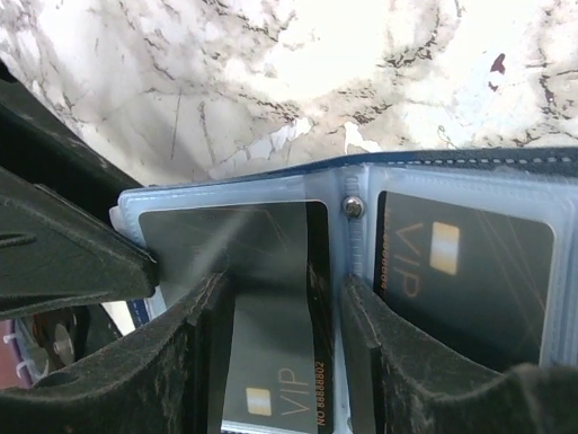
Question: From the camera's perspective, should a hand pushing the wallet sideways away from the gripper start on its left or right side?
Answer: left

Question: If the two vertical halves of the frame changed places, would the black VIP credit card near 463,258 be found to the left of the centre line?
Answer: yes

